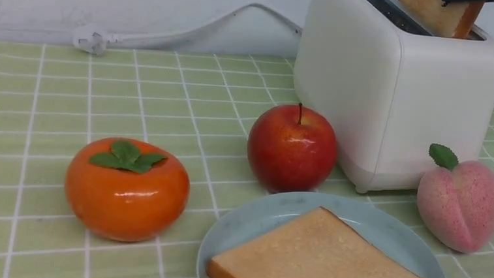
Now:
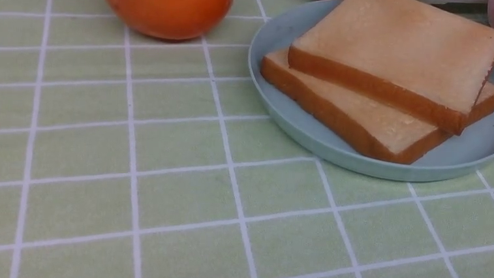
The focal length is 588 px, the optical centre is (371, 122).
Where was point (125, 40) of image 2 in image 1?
[86, 241]
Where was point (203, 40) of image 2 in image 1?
[157, 239]
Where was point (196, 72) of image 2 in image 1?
[149, 274]
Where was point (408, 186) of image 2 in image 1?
out of view
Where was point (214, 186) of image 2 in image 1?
out of view
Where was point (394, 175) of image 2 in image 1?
out of view
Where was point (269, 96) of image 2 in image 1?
out of view
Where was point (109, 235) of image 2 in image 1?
out of view
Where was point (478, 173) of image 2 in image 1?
out of view
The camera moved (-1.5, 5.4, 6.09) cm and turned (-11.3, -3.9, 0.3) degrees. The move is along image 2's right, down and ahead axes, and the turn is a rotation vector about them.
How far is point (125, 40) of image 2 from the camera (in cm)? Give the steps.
In image 1: (86, 241)
Lens distortion: small
With the camera's turn undone = (86, 241) rotated by (11.3, 3.9, -0.3) degrees = (139, 123)
Parallax in y = 123 - 40 = 83 px
Pixels from centre = 123 - 122 = 1 px
Depth = (focal length * move down - pixels from centre * move ahead) / parallax = (588 * 5.4 - 1 * 6.09) / 83 = (3175.2 - 6.09) / 83 = 3169.11 / 83 = 38.2 cm
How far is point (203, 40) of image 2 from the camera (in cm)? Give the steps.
In image 1: (157, 239)
Lens distortion: small
With the camera's turn undone = (157, 239) rotated by (11.3, 3.9, -0.3) degrees = (205, 121)
Parallax in y = 121 - 40 = 81 px
Pixels from centre = 121 - 122 = -1 px
Depth = (focal length * move down - pixels from centre * move ahead) / parallax = (588 * 5.4 - (-1) * 6.09) / 81 = (3175.2 - (-6.09)) / 81 = 3181.29 / 81 = 39.3 cm
